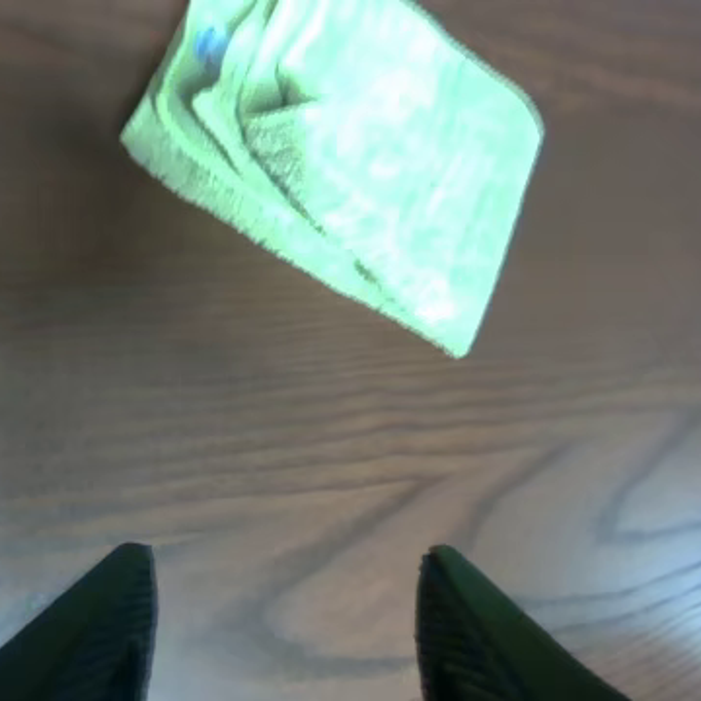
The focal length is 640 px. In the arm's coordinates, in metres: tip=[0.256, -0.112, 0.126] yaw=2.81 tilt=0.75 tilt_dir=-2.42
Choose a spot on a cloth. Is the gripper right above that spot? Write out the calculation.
Cloth: pixel (363, 195)
Going straight down, the gripper lands at: (109, 509)
Offset right in the image ≈ 0.081 m
Offset up in the image ≈ 0.117 m
Image right, in the arm's axes = (cos(yaw), sin(yaw)) = (cos(2.81), sin(2.81)) = (-0.946, 0.326)
Image up, in the arm's axes = (-sin(yaw), cos(yaw)) = (-0.326, -0.946)
Move = offset right × image right + offset up × image up = 0.081 × (-0.946, 0.326) + 0.117 × (-0.326, -0.946) = (-0.115, -0.084) m
New position = tip + move = (0.256, -0.112) + (-0.115, -0.084) = (0.141, -0.196) m
Length of the move = √((-0.115)² + (-0.084)²) = 0.142 m
Lined up (within 0.02 m)? 0.142 ≥ 0.02, so no
